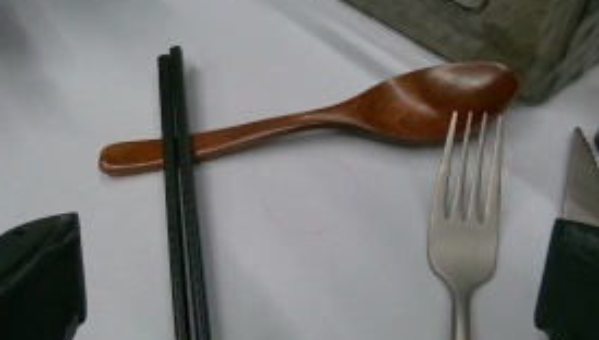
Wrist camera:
Input: how far point (495, 247) from point (410, 325)
Give it in meters.
Output: 0.043
Input: what is distance of point (410, 325) to the camera
Give it in meters.
Output: 0.159
Input: Find the distance between point (469, 199) and point (131, 33). Give it in meters.
Output: 0.216
Input: What's the 3D distance point (356, 25) to point (589, 216), in meters?
Output: 0.150
Input: Pick the farther one: point (356, 25) or point (469, 199).
Output: point (356, 25)
Input: Does point (131, 33) lie farther from the camera than point (510, 38)? Yes or no?
Output: Yes.
